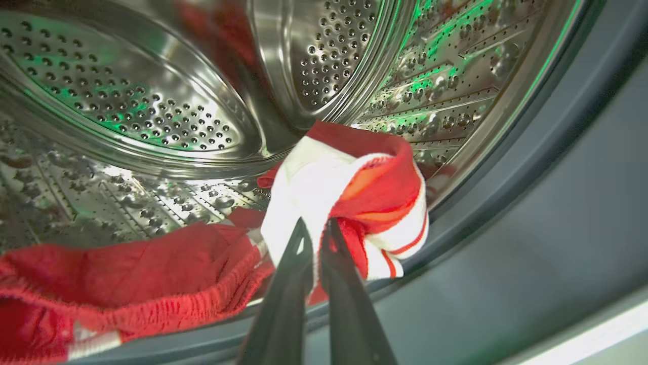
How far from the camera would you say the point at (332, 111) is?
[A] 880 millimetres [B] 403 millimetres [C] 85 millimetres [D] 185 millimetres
B

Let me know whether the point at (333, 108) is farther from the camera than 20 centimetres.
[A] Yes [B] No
A

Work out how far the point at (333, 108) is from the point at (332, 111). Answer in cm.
0.4 centimetres

